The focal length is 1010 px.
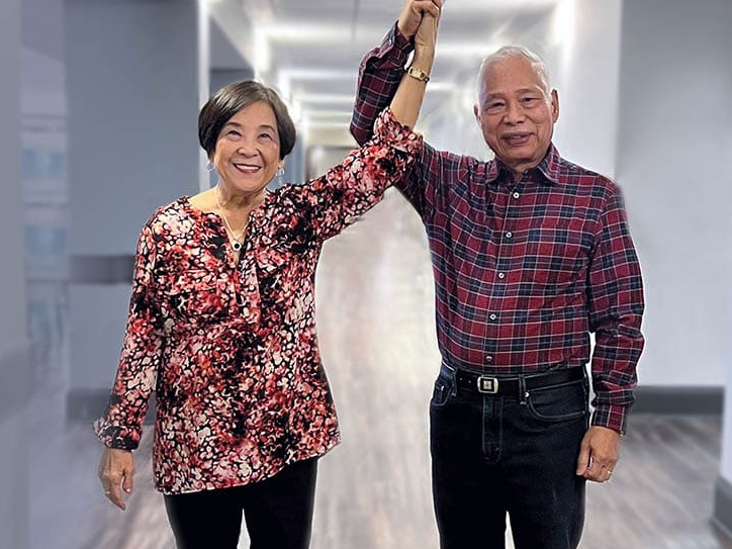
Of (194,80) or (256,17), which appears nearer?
(194,80)

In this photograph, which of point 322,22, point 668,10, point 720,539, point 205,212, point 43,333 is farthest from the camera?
point 43,333

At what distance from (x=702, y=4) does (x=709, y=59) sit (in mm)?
248

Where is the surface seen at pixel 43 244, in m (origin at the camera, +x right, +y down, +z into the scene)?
(-3.50, -0.33, 10.86)

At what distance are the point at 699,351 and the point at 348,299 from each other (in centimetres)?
407

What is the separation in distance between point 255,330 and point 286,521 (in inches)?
12.4

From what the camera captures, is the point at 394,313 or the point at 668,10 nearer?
the point at 668,10

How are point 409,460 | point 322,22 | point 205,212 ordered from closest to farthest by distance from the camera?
point 205,212 → point 409,460 → point 322,22

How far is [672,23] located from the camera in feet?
15.1

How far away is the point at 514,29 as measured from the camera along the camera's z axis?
20.3 feet

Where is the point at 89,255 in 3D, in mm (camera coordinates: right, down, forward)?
(-1263, -88, 4565)

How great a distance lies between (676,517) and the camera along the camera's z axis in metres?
3.38

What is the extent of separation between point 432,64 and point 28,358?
1.14m

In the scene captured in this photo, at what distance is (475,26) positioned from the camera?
19.8ft

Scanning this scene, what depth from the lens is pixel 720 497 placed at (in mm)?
3295

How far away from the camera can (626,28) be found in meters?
4.61

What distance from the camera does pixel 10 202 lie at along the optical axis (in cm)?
204

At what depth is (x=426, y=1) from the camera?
140 centimetres

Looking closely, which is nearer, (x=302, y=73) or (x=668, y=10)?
(x=668, y=10)

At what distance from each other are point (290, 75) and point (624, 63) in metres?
5.60

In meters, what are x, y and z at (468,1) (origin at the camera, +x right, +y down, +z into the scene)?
(0.54, -1.43, 5.28)

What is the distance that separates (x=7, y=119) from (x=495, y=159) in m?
1.04

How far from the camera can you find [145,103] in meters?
4.35
